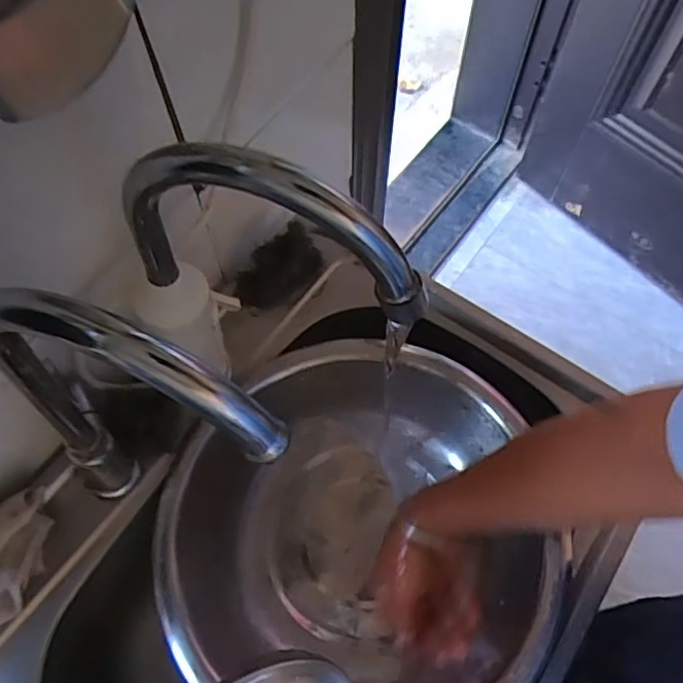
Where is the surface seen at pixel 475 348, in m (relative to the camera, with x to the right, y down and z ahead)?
(0.131, 0.007, 0.573)

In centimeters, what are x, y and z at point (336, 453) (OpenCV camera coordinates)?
(-0.5, 11.5, 60.3)

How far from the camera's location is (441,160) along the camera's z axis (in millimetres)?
1615

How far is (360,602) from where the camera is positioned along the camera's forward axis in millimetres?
561

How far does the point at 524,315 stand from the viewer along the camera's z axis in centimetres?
141.4

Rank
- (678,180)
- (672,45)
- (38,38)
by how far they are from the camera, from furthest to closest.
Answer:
1. (678,180)
2. (672,45)
3. (38,38)

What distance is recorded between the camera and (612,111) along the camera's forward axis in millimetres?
1271

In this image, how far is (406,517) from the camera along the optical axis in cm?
49.8

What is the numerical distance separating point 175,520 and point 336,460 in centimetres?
17.7

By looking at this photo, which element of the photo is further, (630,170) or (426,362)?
(630,170)

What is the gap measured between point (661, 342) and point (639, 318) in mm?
78

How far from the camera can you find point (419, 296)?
10.98 inches

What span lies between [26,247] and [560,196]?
1.342 meters

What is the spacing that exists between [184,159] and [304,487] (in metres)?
0.418

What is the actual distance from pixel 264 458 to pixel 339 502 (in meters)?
0.375

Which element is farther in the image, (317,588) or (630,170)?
(630,170)

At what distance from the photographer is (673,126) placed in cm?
116.0

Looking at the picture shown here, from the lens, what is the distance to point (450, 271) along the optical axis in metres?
1.488

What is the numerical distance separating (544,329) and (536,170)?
1.413 ft

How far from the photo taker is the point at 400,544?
495 mm

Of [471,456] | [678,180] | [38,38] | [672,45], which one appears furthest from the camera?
[678,180]

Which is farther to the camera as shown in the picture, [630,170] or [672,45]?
[630,170]

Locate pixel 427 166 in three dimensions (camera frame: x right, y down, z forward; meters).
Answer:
(0.235, -0.479, 1.607)
